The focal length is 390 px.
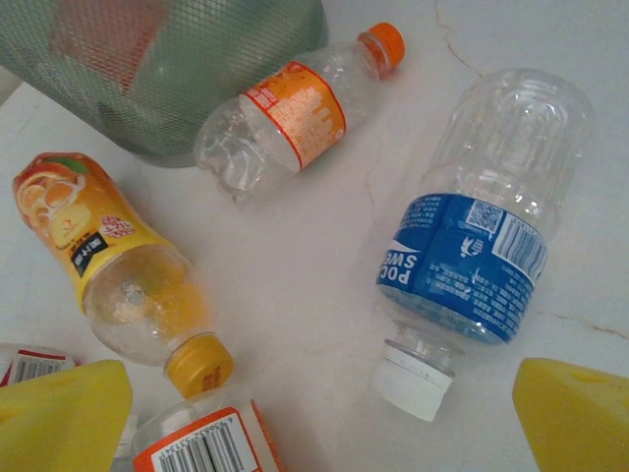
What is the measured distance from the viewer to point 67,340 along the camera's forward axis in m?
0.272

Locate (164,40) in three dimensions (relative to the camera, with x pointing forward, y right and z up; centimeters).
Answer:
(20.2, -7.9, 10.3)

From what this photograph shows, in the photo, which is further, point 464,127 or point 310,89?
point 310,89

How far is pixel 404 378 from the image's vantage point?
0.503 feet

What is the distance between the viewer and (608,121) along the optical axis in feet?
0.702

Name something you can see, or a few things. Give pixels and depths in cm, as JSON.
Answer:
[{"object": "tabletop", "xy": [296, 296], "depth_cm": 23.1}, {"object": "Pocari Sweat bottle", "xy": [472, 247], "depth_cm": 15.0}]

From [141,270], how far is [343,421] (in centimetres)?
13.5

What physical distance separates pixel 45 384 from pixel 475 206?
0.491 feet

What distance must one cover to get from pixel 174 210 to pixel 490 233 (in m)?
0.223

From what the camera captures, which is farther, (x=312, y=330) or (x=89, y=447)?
(x=312, y=330)

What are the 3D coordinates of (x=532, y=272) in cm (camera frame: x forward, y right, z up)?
(15.1, 8.6, -1.5)

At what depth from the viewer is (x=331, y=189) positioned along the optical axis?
25.3cm

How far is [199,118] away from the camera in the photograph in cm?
25.4

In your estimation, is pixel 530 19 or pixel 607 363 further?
pixel 530 19

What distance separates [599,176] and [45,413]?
25.0 cm

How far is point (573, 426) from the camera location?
0.073 m

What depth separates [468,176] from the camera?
168 mm

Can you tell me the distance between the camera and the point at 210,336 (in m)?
0.200
